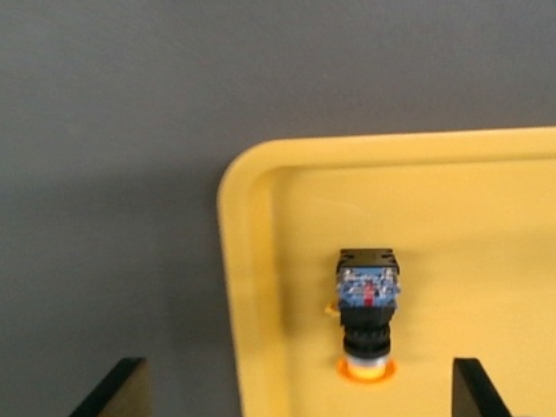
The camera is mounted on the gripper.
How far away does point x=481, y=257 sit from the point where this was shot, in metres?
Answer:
about 0.312 m
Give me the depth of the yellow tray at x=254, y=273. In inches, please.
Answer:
about 12.1 in
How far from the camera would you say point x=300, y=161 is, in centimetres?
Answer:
about 27.6 cm
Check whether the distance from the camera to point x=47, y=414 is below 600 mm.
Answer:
yes
